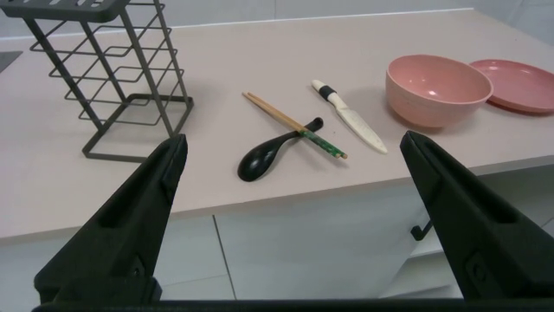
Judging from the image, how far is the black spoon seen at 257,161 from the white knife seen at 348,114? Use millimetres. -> 182
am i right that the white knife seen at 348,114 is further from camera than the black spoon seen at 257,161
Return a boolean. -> true
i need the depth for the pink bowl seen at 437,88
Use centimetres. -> 48.1
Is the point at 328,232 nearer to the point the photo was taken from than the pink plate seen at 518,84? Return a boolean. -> true
